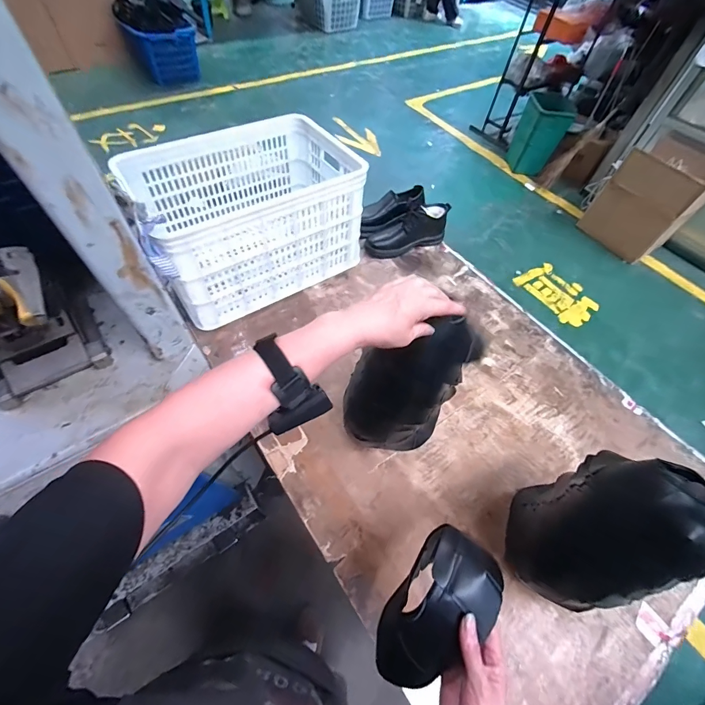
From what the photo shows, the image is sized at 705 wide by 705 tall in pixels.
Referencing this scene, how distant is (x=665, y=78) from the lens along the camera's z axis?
1.94 m

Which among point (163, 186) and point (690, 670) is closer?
point (163, 186)

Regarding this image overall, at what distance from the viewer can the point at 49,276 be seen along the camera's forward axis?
24.52 inches

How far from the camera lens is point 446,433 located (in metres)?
0.80

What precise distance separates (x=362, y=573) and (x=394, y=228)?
0.91m

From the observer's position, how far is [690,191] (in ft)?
6.06

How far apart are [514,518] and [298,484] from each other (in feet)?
1.38

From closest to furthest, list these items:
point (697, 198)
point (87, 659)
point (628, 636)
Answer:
point (628, 636), point (87, 659), point (697, 198)

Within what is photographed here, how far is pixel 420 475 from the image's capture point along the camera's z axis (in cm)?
73.9

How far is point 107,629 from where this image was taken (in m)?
1.03

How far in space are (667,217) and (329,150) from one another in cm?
207.1

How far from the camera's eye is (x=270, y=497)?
1.29 metres

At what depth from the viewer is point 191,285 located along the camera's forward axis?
78.5cm

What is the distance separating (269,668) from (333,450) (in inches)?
15.07

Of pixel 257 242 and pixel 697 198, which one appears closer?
pixel 257 242

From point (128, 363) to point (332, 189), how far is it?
57.5 centimetres

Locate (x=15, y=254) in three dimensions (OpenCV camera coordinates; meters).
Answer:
(-0.435, -0.127, 0.455)

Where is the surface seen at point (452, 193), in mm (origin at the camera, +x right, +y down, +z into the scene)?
(692, -1103, 2440)

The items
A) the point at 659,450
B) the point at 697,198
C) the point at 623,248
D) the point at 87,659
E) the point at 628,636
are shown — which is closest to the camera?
the point at 628,636

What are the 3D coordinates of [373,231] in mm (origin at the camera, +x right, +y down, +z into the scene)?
(66, -378, 1104)

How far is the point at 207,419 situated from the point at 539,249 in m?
2.34

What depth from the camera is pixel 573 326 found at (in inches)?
72.76
